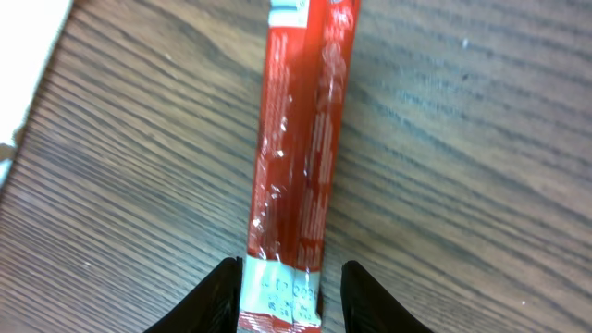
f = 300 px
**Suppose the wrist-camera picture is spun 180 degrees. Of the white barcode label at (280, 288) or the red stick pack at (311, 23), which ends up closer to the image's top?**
The white barcode label.

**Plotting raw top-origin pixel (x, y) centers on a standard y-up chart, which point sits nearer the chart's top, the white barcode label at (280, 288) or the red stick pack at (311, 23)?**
The white barcode label.

